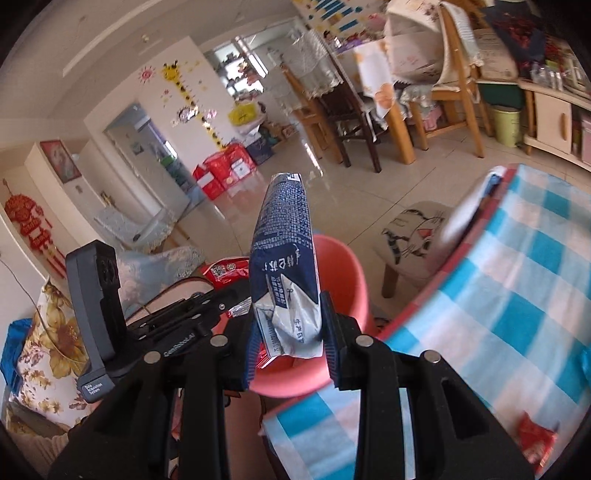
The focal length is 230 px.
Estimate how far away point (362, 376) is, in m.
0.07
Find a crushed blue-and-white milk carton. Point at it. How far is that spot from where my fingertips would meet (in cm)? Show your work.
Where the fingertips would meet: pixel (294, 303), depth ~ 12.9 cm
Crushed blue-and-white milk carton: pixel (284, 268), depth ~ 10.1 cm
Forward = object depth - fingertip depth = 10.1 - 12.9 = -2.8 cm
Right of the fingertips ~ -0.5 cm
Down from the fingertips ~ -2.4 cm
Straight-line distance = sqrt(forward**2 + right**2 + down**2) = sqrt((-2.8)**2 + (-0.5)**2 + (-2.4)**2) = 3.7 cm
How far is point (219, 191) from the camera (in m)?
2.83
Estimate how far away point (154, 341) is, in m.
0.13
